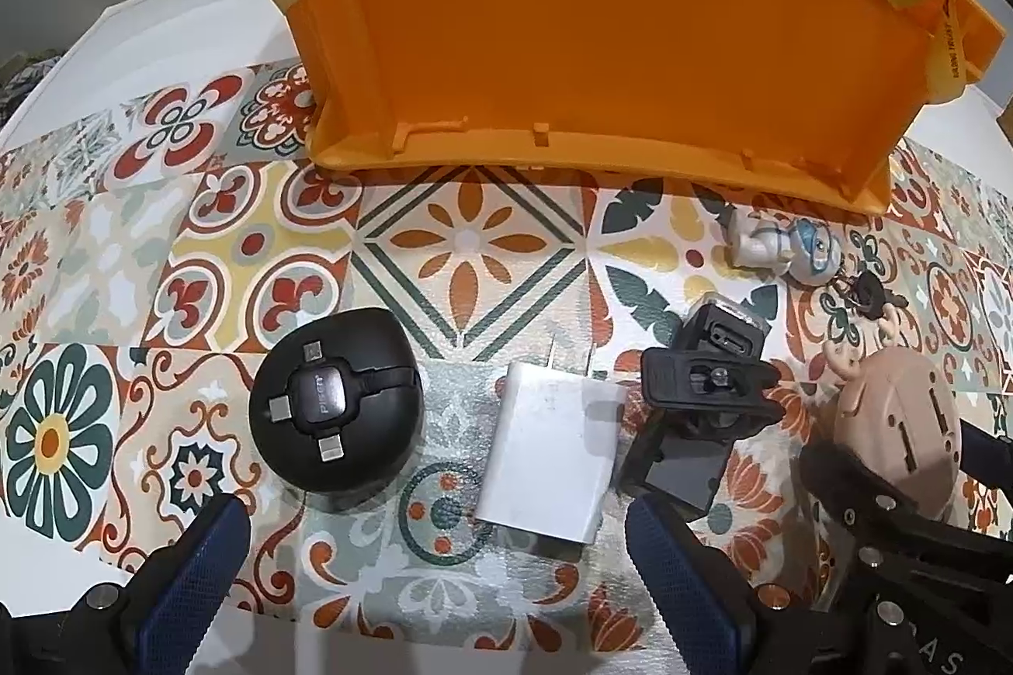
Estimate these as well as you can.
To fit around the white plug block, the fingers should spread 3.4 cm.
Going straight from the big orange basket located at column 599, row 39 to the round black gadget located at column 335, row 408 covers 14.6 cm.
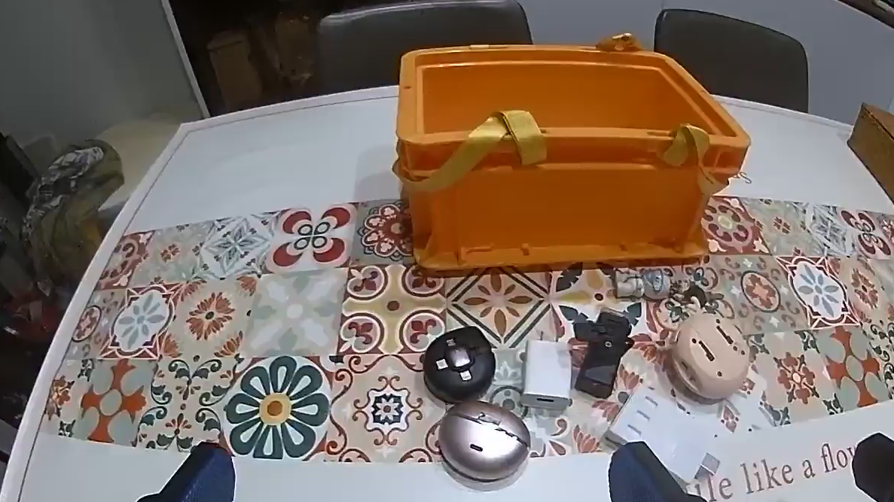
Going straight from the white charger cube located at column 546, row 381 to the white flat USB hub located at column 657, row 433 covers 9.2 cm.
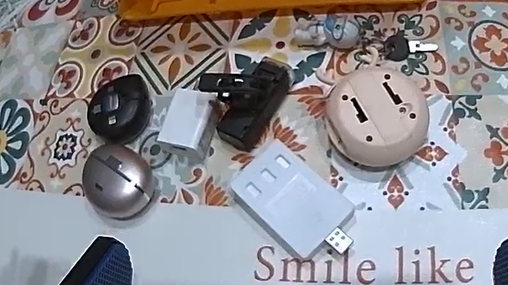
Going straight from the round beige gadget located at column 378, row 123 to the white USB hub located at column 291, row 199 covers 7.6 cm.
